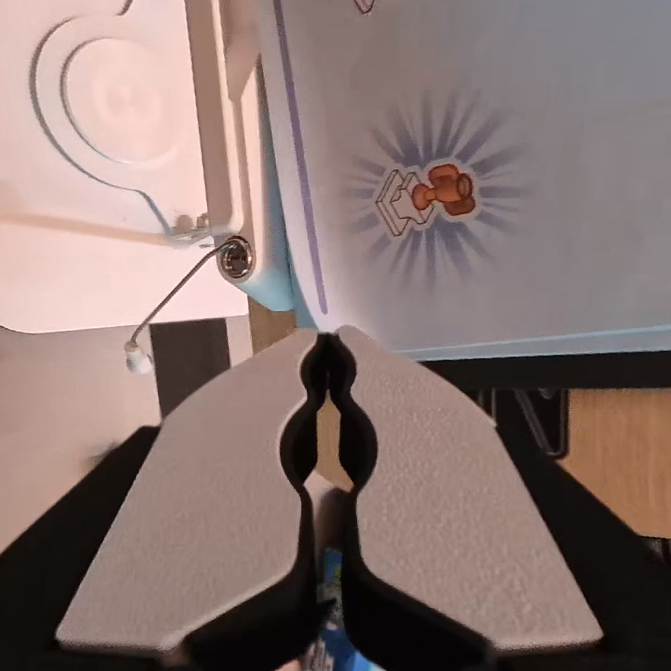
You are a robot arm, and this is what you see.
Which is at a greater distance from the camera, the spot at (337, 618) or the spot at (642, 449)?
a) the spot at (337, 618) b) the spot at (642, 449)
a)
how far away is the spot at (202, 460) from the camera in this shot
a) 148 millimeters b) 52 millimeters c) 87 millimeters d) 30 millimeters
c)
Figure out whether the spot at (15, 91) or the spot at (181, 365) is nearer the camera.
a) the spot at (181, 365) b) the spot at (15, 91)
b)
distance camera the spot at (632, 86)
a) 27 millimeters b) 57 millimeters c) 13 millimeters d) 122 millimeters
d)
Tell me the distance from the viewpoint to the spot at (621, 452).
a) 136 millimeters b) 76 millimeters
a)
